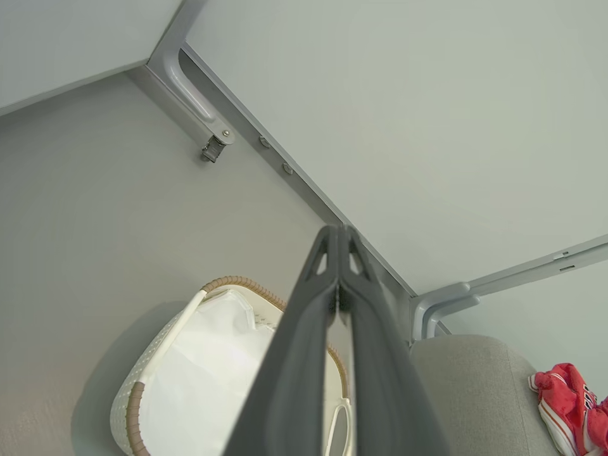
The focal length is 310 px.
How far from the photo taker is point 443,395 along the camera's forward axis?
60.5 centimetres

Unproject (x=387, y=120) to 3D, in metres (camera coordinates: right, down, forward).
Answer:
(0.184, -0.235, 0.653)

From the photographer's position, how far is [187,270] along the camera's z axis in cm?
56.6

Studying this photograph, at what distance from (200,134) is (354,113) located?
350 mm

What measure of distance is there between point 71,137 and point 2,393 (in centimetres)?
37.6

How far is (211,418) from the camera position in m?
0.441

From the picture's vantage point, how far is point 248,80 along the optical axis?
687 millimetres

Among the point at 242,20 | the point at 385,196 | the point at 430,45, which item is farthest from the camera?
the point at 385,196

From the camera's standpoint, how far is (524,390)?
55.5cm

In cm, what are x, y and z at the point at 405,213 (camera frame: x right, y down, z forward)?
(26.7, -3.8, 79.1)

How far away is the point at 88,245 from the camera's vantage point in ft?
1.553

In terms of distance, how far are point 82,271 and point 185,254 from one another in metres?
0.157

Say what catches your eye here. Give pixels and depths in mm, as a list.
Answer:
- seat (474,386): 580 mm

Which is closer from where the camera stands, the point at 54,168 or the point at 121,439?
the point at 121,439

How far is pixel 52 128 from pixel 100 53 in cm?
15.0

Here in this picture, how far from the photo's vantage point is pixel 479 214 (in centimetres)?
73.0

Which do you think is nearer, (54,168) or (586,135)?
(54,168)

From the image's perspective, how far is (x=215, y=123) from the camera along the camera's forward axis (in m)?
0.650
